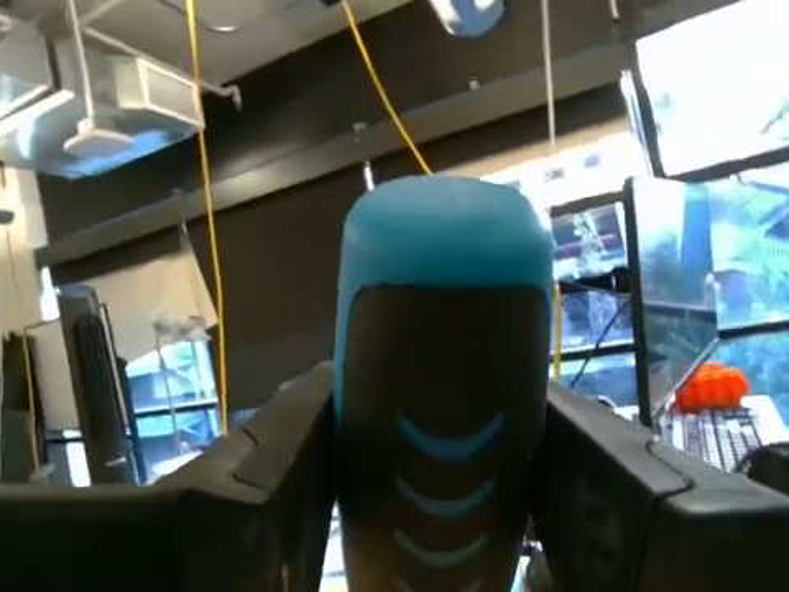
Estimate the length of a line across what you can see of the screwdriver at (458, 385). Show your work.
Actual span ≈ 3.2 cm
Opposite edges: (334, 380), (546, 390)
Span in the image = √((546 - 334)² + (390 - 380)²) = 212 px
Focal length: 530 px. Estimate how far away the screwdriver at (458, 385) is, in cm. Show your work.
Distance from the camera = focal length × actual span / span in the image = 530 × 3.2 / 212 = 8.0 cm
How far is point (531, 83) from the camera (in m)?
3.169
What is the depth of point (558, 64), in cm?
310.2
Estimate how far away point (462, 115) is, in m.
3.324
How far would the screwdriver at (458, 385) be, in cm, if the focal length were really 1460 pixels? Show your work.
Distance from the camera = focal length × actual span / span in the image = 1460 × 3.2 / 212 = 22.0 cm
